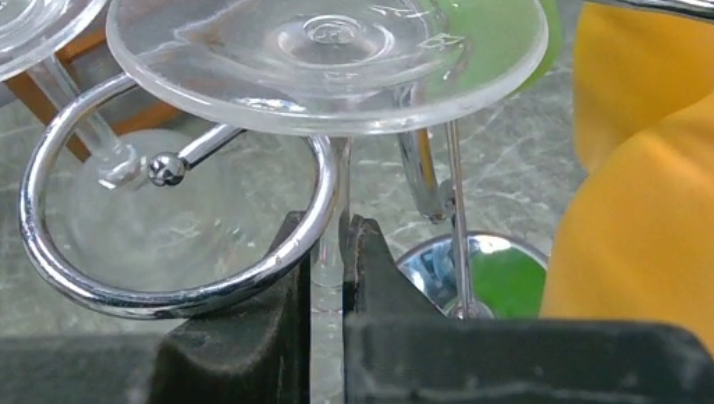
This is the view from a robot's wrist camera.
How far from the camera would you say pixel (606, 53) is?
about 22.0cm
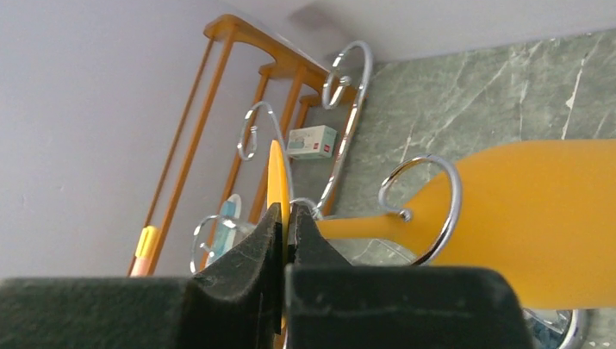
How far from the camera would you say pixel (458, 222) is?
about 14.4cm
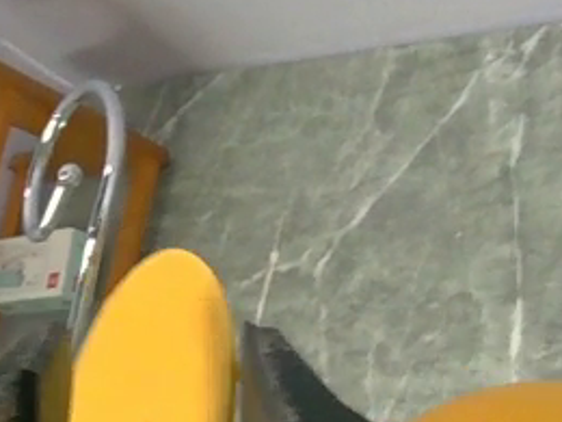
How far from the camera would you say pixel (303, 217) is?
about 63.4cm
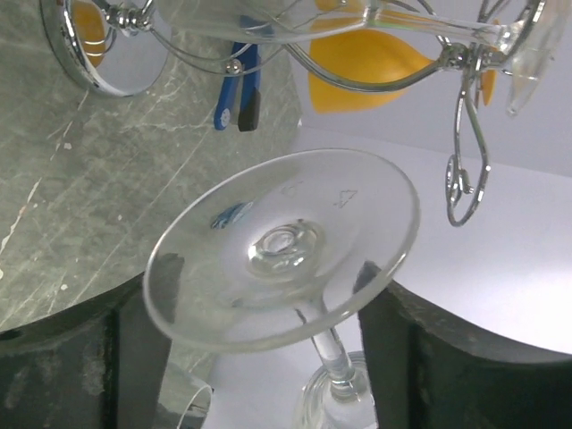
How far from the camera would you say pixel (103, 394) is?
about 8.3cm
